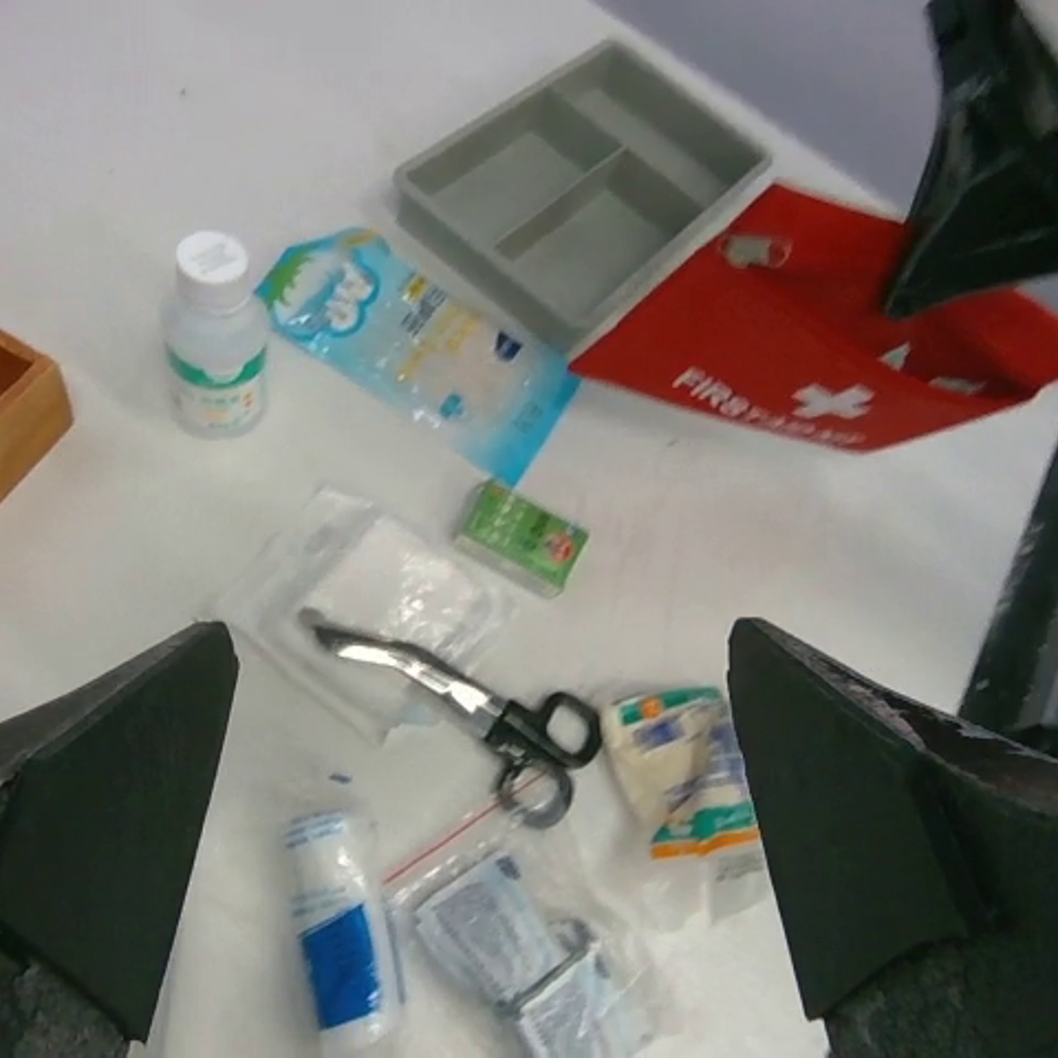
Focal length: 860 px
**Question:** Which is narrower when measured in real life, the blue packet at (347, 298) or the white bottle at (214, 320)?
**Answer:** white bottle

**Question:** When the red first-aid pouch is moved to the blue packet, does it go right or left in the photo?
**Answer:** left

**Question:** Toward which side of the frame must the red first-aid pouch be moved to get to the white bottle? Say left or right.
**Answer:** left

